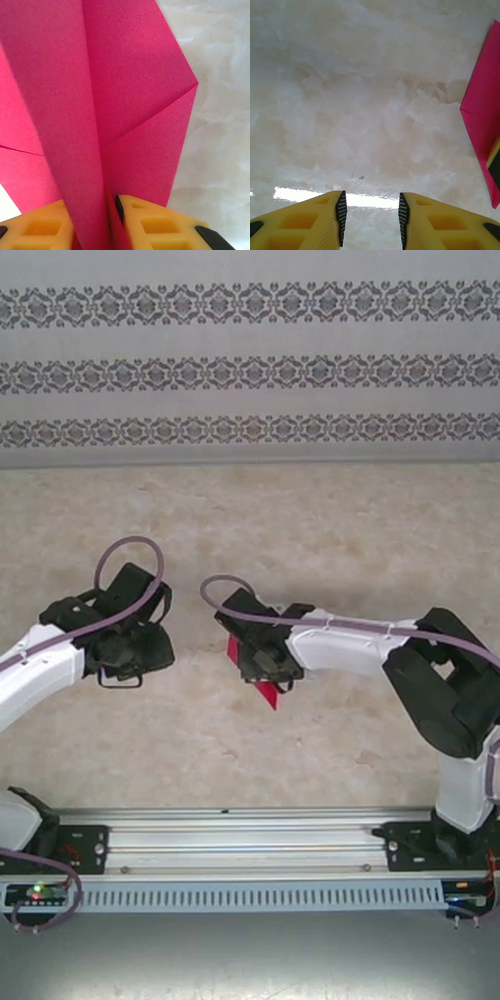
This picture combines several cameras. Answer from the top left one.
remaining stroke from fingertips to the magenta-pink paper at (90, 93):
12 mm
